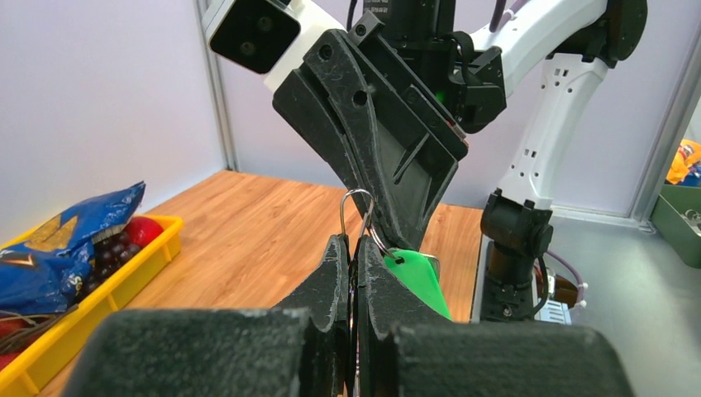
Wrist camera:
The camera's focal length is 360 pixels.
What's the distance from my viewpoint to the bright green tag @ column 416, row 274? I need it in cm. Reply in plain English. Depth: 13.4 cm.
Please compute the straight-line distance between the point at column 632, row 91 and the bright green tag @ column 416, row 274. I need it in cm. Reply in plain English. The distance is about 74.2 cm.
I want to know how far the point at column 343, row 35 is from the camera. I need it in cm. Reply in plain English. Around 18.9 cm.
How far does the point at column 448, row 70 lie from the point of view of this shot? I need it in cm. Reply in plain English. Roughly 28.3 cm.
I need the actual distance from the point at column 448, row 70 to the point at column 343, row 35, not the on-screen one. I need it in cm. Reply in plain English. The distance is about 12.5 cm.
